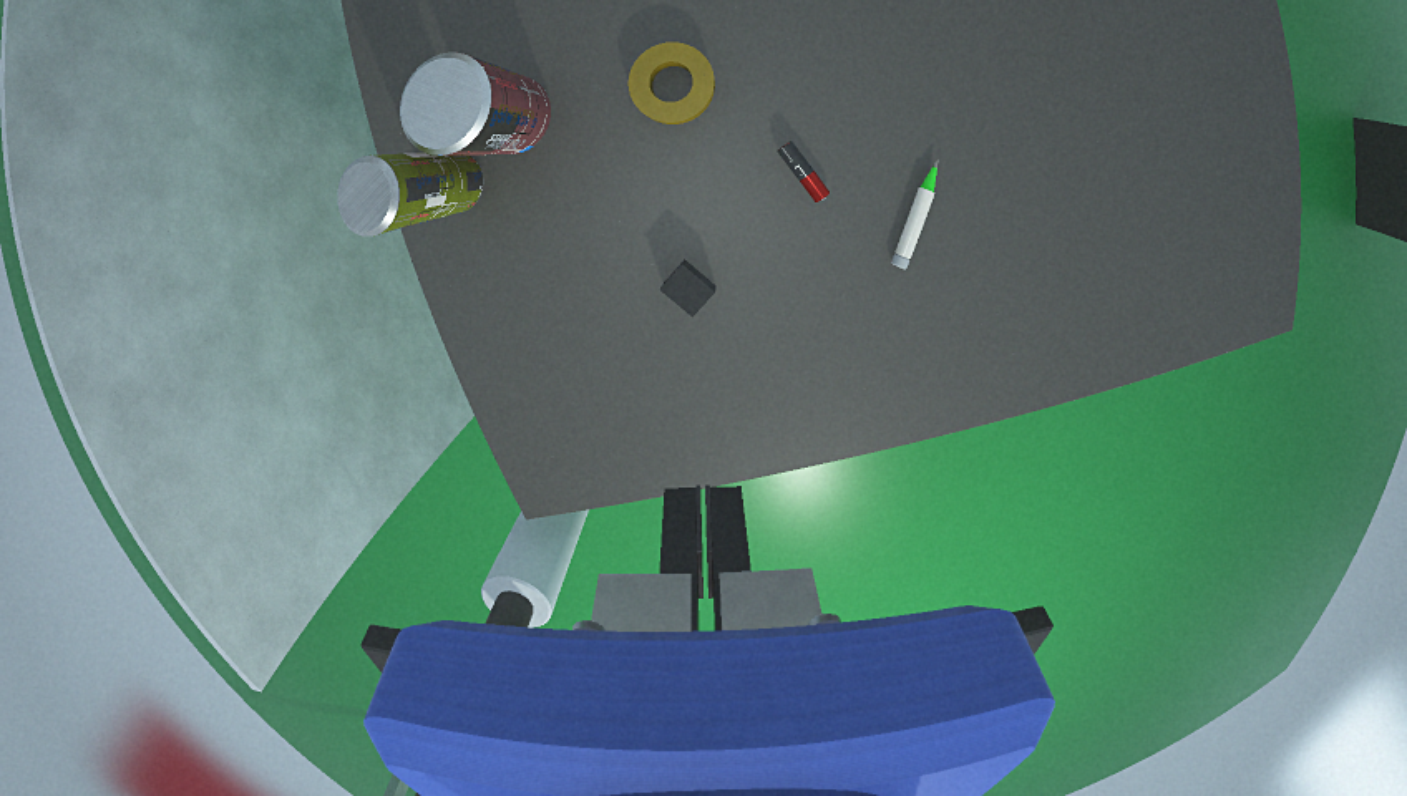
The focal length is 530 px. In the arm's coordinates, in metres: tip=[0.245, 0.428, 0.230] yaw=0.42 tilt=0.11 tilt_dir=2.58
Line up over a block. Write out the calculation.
Block: at (687, 287)
Going straight down, the gripper lands at: (720, 261)
Gap right in the image: about -0.025 m
Gap up in the image: about -0.016 m
Image right, in the arm's axes = (cos(yaw), sin(yaw)) = (cos(0.42), sin(0.42)) = (0.913, 0.408)
Image up, in the arm's axes = (-sin(yaw), cos(yaw)) = (-0.408, 0.913)
Move = gap right * image right + gap up * image up = -0.025 * (0.913, 0.408) + (-0.016) * (-0.408, 0.913) = (-0.016, -0.025) m
Target = tip + move = (0.245, 0.428) + (-0.016, -0.025) = (0.229, 0.403) m
Length of the move = sqrt((-0.016)^2 + (-0.025)^2) = 0.030 m
Lined up already (within 0.02 m)? 0.030 >= 0.02, so no
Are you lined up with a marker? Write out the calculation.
Marker: at (915, 219)
Going straight down, the gripper lands at: (720, 261)
Gap right in the image: about 0.155 m
Gap up in the image: about 0.040 m
Image right, in the arm's axes = (cos(yaw), sin(yaw)) = (cos(0.42), sin(0.42)) = (0.913, 0.408)
Image up, in the arm's axes = (-sin(yaw), cos(yaw)) = (-0.408, 0.913)
Move = gap right * image right + gap up * image up = 0.155 * (0.913, 0.408) + 0.040 * (-0.408, 0.913) = (0.125, 0.100) m
Target = tip + move = (0.245, 0.428) + (0.125, 0.100) = (0.370, 0.528) m
Length of the move = sqrt(0.125^2 + 0.100^2) = 0.160 m
Lined up (within 0.02 m)? 0.160 >= 0.02, so no
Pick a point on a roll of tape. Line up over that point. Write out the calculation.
Roll of tape: at (661, 62)
Going straight down, the gripper lands at: (720, 261)
Gap right in the image: about -0.040 m
Gap up in the image: about 0.158 m
Image right, in the arm's axes = (cos(yaw), sin(yaw)) = (cos(0.42), sin(0.42)) = (0.913, 0.408)
Image up, in the arm's axes = (-sin(yaw), cos(yaw)) = (-0.408, 0.913)
Move = gap right * image right + gap up * image up = -0.040 * (0.913, 0.408) + 0.158 * (-0.408, 0.913) = (-0.101, 0.128) m
Target = tip + move = (0.245, 0.428) + (-0.101, 0.128) = (0.144, 0.556) m
Length of the move = sqrt((-0.101)^2 + 0.128^2) = 0.163 m
Lined up already (within 0.02 m)? 0.163 >= 0.02, so no
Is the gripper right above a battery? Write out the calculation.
Battery: at (803, 171)
Going straight down, the gripper lands at: (720, 261)
Gap right in the image: about 0.064 m
Gap up in the image: about 0.073 m
Image right, in the arm's axes = (cos(yaw), sin(yaw)) = (cos(0.42), sin(0.42)) = (0.913, 0.408)
Image up, in the arm's axes = (-sin(yaw), cos(yaw)) = (-0.408, 0.913)
Move = gap right * image right + gap up * image up = 0.064 * (0.913, 0.408) + 0.073 * (-0.408, 0.913) = (0.029, 0.093) m
Target = tip + move = (0.245, 0.428) + (0.029, 0.093) = (0.274, 0.521) m
Length of the move = sqrt(0.029^2 + 0.093^2) = 0.097 m
Lined up (within 0.02 m)? 0.097 >= 0.02, so no
